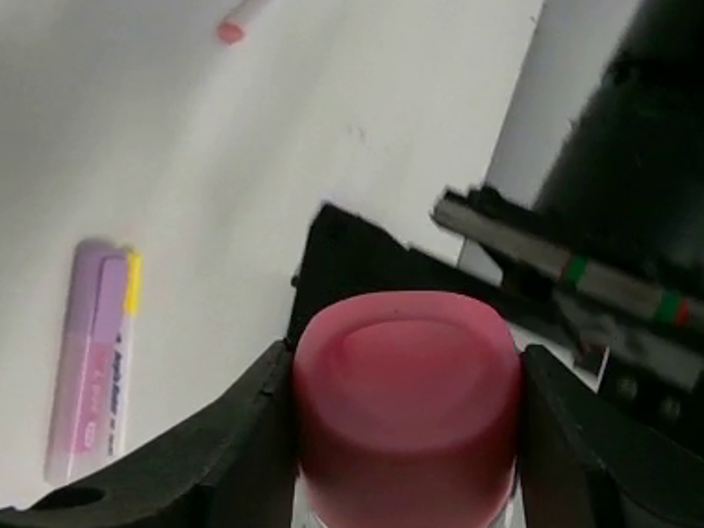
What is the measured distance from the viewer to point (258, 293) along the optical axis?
0.47m

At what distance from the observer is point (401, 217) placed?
0.61m

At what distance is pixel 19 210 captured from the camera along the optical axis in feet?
1.10

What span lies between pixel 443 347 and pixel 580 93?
765 mm

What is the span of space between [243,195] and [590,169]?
0.921 feet

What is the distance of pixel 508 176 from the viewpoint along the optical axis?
0.81m

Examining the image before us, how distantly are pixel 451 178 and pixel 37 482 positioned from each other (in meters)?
0.44

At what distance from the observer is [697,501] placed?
0.07 meters

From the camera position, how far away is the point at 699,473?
79mm

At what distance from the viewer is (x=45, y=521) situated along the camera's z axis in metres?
0.07

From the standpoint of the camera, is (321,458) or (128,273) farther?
(128,273)

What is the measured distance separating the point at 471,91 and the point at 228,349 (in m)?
0.36

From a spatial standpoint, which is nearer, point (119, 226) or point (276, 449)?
point (276, 449)

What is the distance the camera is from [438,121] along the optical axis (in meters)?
0.64

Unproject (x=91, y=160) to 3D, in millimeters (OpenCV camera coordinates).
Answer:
(-123, -50, 360)

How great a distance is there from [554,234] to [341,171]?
0.36 metres

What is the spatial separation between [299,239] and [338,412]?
1.265ft

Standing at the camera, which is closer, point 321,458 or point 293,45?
point 321,458

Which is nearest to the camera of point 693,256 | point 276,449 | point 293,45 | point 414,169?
point 276,449

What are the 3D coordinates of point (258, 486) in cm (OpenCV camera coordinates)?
(-1.3, 3.1, 10.3)

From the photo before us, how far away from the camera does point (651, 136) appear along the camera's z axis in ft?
0.65

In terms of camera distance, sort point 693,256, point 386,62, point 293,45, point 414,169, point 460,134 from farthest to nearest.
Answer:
point 460,134 > point 414,169 > point 386,62 > point 293,45 > point 693,256

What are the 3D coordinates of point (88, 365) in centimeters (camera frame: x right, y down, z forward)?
(-13.0, 5.0, 37.5)
